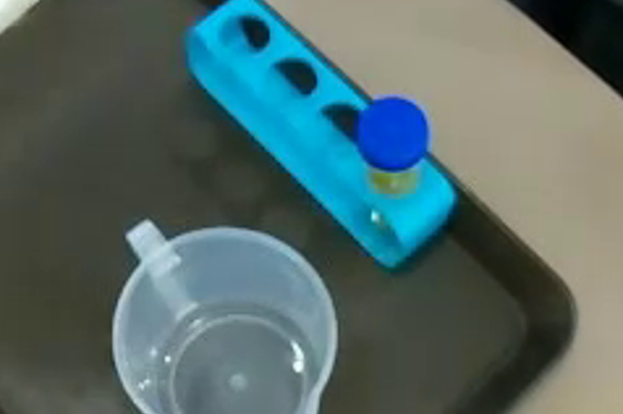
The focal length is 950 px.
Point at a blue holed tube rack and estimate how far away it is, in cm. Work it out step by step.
Pixel: (252, 64)
Edge pixels: (219, 8), (439, 228)
Apparent size = √((439 - 219)² + (228 - 8)²) = 311 px
Real size ≈ 17.3 cm
Distance from the camera = focal length × real size / apparent size = 950 × 17.3 / 311 = 52.8 cm
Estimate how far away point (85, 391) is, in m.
0.51
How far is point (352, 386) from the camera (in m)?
0.51
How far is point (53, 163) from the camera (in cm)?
55.1
